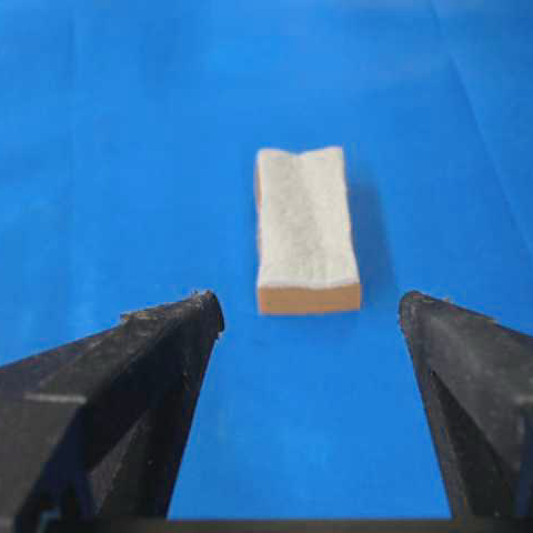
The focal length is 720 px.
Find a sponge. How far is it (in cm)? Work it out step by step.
Location: (308, 274)
Endpoints: (258, 231), (349, 229)
Apparent span = √((349 − 258)² + (231 − 229)²) = 91 px
Real span ≈ 5.2 cm
Distance = focal length × real span / apparent span = 720 × 5.2 / 91 = 41.1 cm
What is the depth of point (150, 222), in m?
0.444
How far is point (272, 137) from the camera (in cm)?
49.3
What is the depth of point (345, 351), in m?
0.391
